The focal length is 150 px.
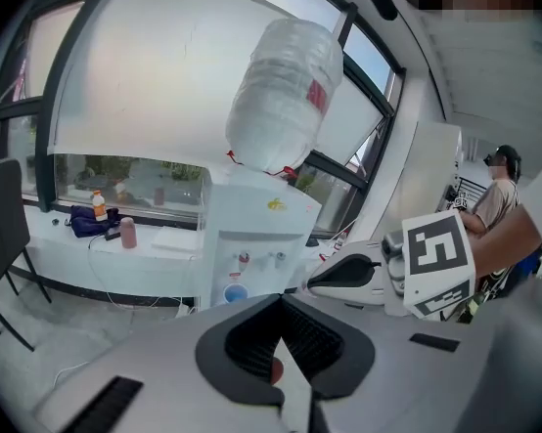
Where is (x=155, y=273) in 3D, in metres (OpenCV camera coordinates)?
(-0.575, 0.271, 0.603)

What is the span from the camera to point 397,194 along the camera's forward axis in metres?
1.057

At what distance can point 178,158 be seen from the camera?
0.751 metres

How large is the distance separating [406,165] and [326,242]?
3.496 feet

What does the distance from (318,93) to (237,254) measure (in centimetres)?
45.2

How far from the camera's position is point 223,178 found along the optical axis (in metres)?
0.289

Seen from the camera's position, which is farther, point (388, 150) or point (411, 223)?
point (388, 150)

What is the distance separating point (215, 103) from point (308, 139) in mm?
679

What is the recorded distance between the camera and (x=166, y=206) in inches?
34.03

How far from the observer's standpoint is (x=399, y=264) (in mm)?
117

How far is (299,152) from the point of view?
365 millimetres

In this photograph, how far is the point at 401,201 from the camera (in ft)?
3.350

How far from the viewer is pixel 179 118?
0.657m

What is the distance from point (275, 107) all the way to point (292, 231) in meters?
0.301

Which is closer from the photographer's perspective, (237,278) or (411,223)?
(411,223)

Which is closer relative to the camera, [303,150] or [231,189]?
[231,189]

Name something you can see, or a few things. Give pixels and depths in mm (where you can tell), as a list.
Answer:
- cup (234, 292): 419 mm
- big clear bottle (284, 92)

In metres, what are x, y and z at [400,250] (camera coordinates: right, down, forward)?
(0.133, 0.035, 0.117)
